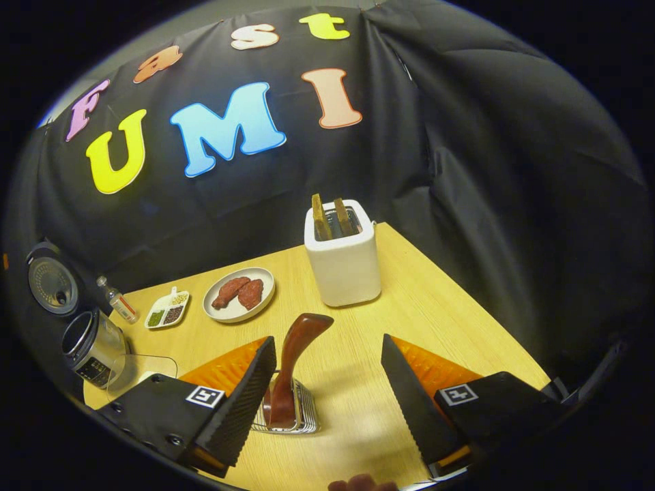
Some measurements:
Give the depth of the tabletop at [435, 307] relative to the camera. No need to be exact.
343 mm
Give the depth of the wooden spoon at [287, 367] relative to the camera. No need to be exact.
179 mm
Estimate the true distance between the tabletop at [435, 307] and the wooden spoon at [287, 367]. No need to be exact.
286 mm
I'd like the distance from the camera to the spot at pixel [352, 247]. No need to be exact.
342 mm
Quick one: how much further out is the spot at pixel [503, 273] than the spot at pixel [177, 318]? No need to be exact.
114 mm
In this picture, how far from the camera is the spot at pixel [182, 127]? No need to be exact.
508 mm
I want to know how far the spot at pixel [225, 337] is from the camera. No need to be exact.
386 mm
